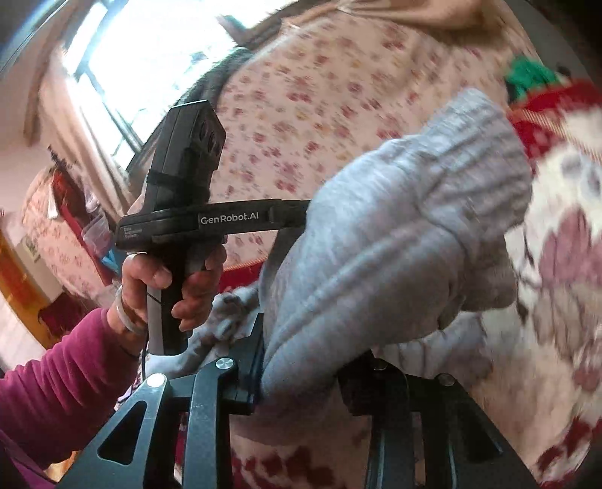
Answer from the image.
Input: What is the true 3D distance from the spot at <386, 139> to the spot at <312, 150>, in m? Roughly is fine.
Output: 0.17 m
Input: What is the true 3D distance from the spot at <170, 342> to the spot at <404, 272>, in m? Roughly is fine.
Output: 0.19 m
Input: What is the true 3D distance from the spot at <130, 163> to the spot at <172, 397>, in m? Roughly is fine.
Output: 1.67 m
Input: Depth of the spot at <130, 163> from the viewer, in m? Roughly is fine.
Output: 1.15 m
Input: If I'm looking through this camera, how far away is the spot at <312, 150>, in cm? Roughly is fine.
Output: 47 cm
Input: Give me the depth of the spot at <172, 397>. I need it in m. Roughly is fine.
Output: 0.06 m
